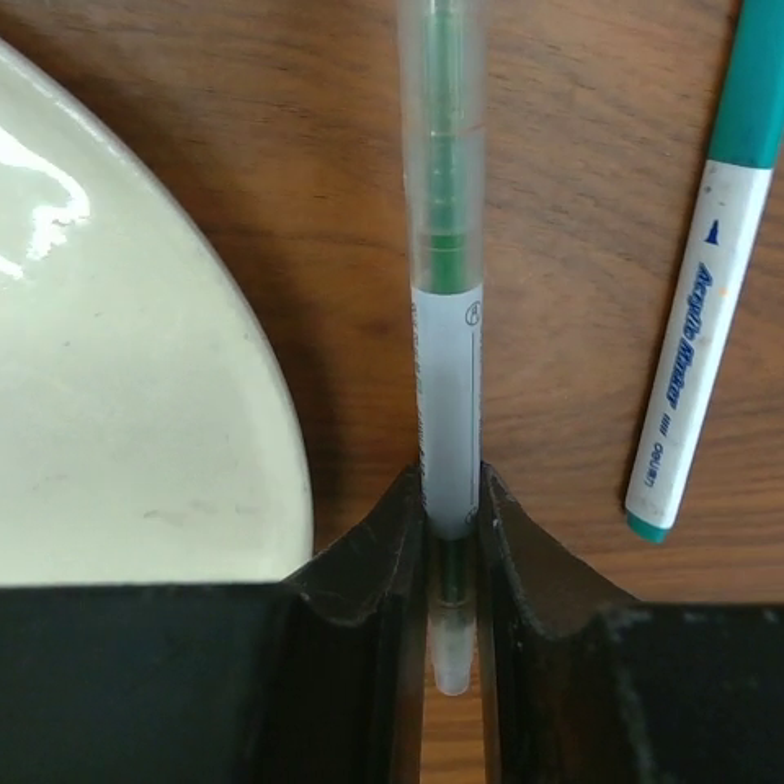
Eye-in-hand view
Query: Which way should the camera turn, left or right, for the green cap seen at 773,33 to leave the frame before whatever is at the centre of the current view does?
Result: Left.
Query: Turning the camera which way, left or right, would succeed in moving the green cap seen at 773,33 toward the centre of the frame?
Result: Right.
